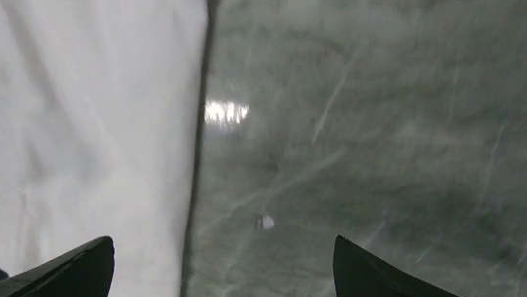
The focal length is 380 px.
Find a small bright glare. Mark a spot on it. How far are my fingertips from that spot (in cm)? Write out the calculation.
Where the fingertips would meet: pixel (221, 247), depth ≈ 14.9 cm
Small bright glare: pixel (228, 113), depth ≈ 18.3 cm
Forward = object depth − fingertip depth = 18.3 − 14.9 = 3.4 cm
Right of the fingertips ≈ 0.2 cm
Down from the fingertips ≈ -6.0 cm
Distance = √(forward² + right² + down²) = √(3.4² + 0.2² + (-6.0)²) = 6.9 cm
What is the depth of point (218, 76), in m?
0.177
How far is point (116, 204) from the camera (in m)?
0.228
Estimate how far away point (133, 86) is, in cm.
19.3
